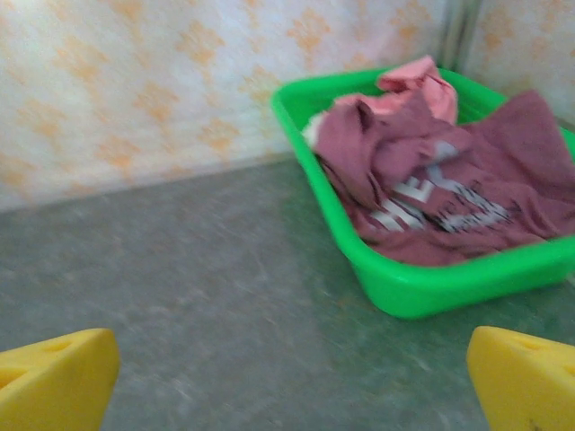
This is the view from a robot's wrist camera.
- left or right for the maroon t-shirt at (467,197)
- Right
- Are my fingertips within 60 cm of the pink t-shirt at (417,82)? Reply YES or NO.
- YES
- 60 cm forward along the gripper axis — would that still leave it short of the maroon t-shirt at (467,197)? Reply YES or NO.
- NO
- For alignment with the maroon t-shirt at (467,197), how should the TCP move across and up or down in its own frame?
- Right: 16.5 cm and down: 5.8 cm
